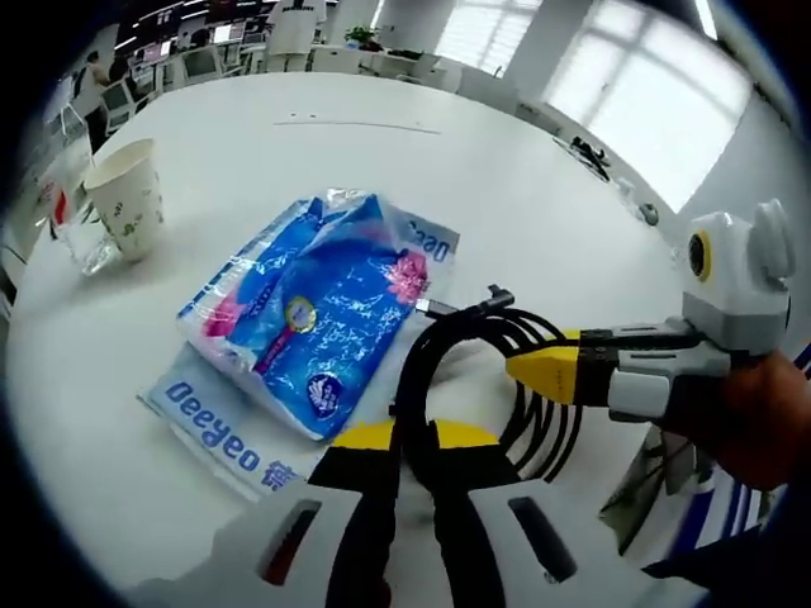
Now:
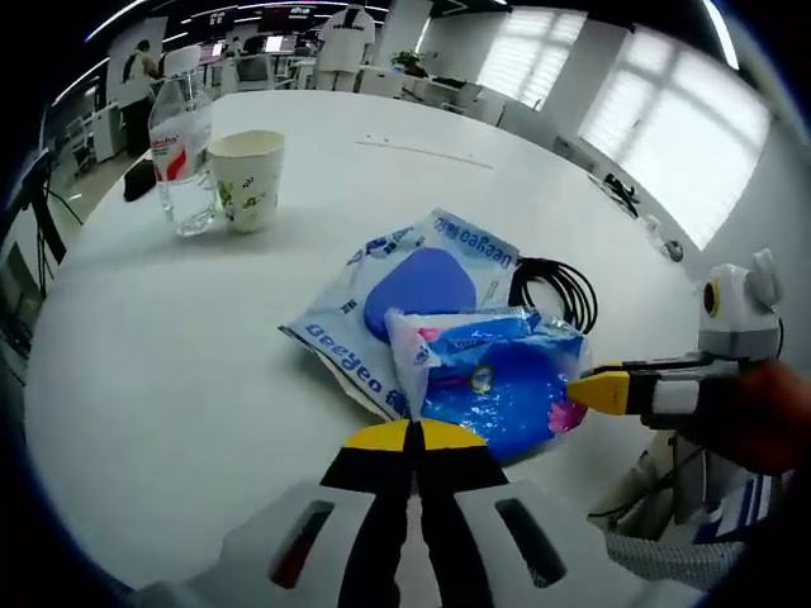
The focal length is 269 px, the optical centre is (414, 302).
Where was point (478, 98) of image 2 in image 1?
[435, 68]
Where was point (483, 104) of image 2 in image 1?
[441, 74]
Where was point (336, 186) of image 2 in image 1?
[237, 181]
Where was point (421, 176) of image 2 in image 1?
[345, 152]
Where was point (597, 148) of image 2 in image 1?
[563, 113]
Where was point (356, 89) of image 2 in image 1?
[308, 69]
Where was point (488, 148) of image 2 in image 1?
[438, 114]
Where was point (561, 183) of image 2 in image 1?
[524, 147]
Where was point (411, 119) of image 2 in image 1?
[350, 91]
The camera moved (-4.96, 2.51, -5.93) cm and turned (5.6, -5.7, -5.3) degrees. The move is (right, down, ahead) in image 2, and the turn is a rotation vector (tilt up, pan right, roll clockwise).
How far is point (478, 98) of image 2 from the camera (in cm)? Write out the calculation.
Same point in image 1: (435, 68)
Lens distortion: too large to triangulate
Estimated depth ≈ 248.2 cm
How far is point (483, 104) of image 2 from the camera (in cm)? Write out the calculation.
Same point in image 1: (441, 74)
Lens distortion: too large to triangulate
Estimated depth ≈ 255.9 cm
